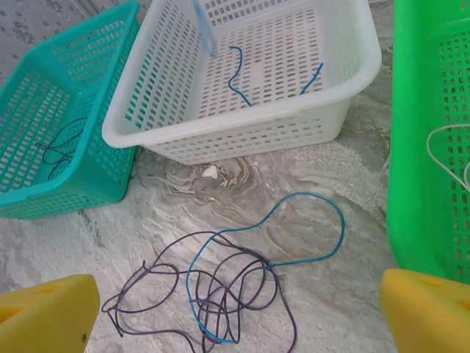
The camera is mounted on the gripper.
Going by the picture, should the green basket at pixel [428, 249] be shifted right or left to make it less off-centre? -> left
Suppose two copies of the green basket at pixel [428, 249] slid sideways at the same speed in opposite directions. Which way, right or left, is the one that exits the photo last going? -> left
